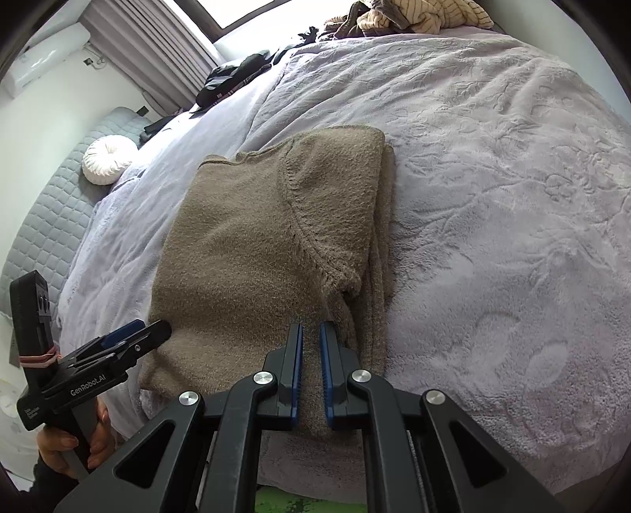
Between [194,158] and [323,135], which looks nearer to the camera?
[323,135]

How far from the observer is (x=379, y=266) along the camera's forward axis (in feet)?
0.420

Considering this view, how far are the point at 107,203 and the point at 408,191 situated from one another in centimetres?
126.6

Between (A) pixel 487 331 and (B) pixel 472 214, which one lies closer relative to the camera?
(A) pixel 487 331

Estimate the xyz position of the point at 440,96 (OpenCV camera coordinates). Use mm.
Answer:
(170, -223, 220)

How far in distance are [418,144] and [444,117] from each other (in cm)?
6.8

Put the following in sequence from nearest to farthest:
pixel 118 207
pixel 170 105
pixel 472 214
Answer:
pixel 472 214 → pixel 118 207 → pixel 170 105

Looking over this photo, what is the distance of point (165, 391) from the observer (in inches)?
5.70

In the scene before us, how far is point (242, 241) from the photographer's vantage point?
171 mm

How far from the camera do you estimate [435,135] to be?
0.191m

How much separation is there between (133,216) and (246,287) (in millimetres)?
515

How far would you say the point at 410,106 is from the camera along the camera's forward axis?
0.769 ft

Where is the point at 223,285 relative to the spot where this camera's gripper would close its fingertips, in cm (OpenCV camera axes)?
(-5.9, -2.5, 2.7)

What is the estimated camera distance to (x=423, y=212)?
154 mm

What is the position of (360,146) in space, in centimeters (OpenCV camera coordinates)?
(3.8, -9.1, 16.3)

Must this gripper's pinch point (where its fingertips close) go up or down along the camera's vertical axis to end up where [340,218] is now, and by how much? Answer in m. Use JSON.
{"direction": "up", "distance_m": 0.065}

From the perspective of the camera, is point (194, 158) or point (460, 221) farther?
point (194, 158)

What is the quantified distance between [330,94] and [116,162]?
1.298 m

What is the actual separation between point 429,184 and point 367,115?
6.51 inches

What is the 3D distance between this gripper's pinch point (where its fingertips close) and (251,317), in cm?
3.8

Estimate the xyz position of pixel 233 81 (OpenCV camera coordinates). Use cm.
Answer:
(-26.9, -66.7, 64.0)

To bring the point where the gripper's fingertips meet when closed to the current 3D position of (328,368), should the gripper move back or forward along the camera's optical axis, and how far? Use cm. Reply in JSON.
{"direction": "back", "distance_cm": 4.2}

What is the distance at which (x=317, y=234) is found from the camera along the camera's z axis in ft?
0.449

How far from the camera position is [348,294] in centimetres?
11.8

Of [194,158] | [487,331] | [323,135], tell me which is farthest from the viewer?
[194,158]

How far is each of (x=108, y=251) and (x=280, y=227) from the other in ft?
1.955

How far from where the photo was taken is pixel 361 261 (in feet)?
0.396
